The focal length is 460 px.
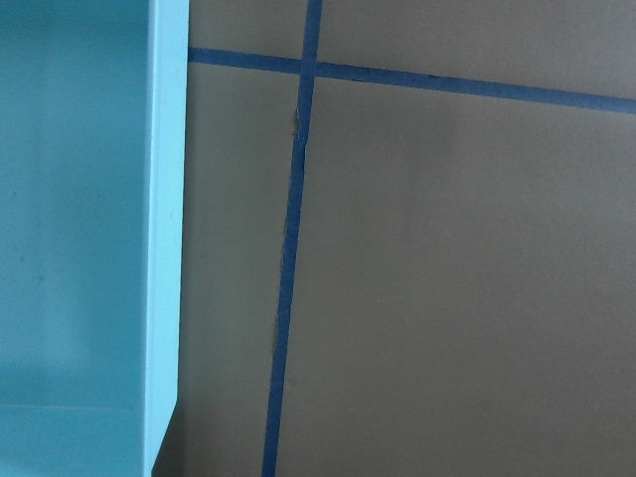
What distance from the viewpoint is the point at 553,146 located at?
1.121ft

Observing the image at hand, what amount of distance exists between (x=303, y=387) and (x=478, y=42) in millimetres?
285

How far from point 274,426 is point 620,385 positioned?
274 millimetres

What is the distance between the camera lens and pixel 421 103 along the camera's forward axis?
13.12 inches

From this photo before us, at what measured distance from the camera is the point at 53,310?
0.327m

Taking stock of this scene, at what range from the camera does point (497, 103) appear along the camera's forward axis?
0.336m

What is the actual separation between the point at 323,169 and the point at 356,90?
0.061 metres

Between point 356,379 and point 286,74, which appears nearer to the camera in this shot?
point 286,74

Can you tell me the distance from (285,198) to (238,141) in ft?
0.172

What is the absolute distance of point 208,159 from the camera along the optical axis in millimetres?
328

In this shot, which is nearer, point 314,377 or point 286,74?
point 286,74

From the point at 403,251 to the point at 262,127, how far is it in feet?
0.451

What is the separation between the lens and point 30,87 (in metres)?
0.313

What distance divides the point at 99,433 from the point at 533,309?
327 mm

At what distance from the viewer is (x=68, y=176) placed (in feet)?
1.048

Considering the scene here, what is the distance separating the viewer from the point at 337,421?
1.152 feet

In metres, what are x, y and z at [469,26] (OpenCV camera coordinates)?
(0.108, -0.152, 0.330)

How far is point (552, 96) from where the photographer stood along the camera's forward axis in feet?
1.110

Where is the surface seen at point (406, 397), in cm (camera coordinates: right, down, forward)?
(6.7, 12.3, 35.3)

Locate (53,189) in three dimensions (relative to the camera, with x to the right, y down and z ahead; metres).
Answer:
(-0.185, -0.033, 0.320)
